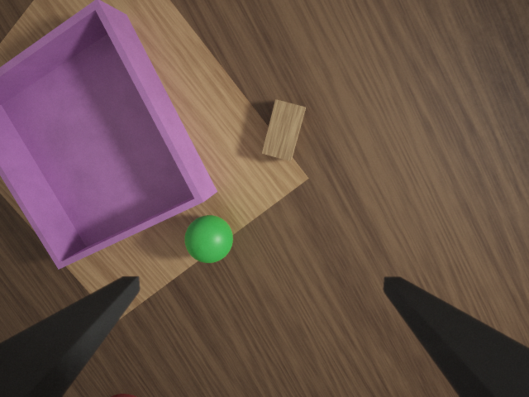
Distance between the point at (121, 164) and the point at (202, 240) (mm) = 141
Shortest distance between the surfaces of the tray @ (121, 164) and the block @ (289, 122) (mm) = 70
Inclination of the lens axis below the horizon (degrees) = 74
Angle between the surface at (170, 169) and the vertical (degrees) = 90
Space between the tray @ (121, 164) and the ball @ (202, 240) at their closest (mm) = 15
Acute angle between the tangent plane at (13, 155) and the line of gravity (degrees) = 0
